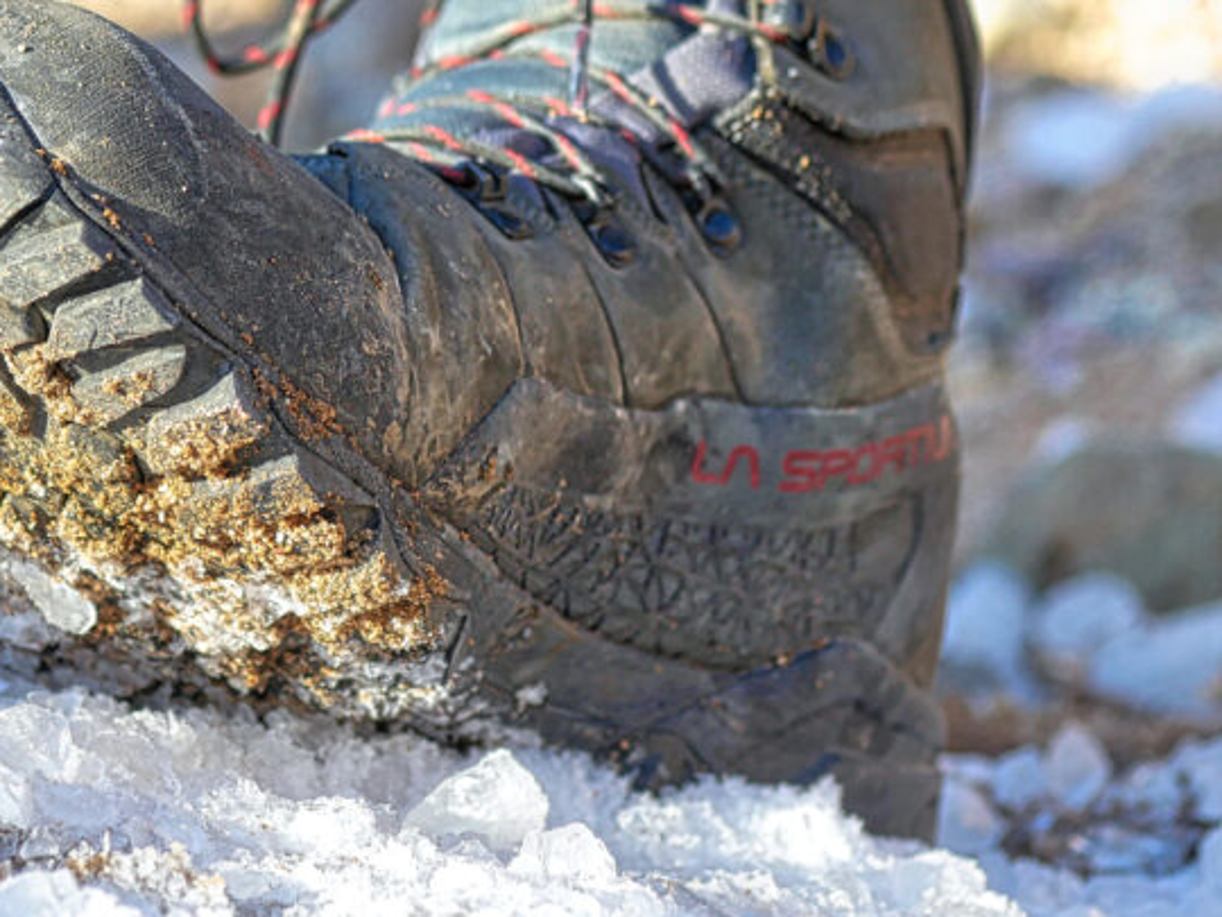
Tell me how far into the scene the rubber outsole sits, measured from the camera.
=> 13.7 in
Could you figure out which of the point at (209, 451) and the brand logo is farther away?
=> the brand logo
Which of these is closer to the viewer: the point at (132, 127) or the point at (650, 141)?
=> the point at (132, 127)
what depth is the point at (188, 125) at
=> 13.8 in
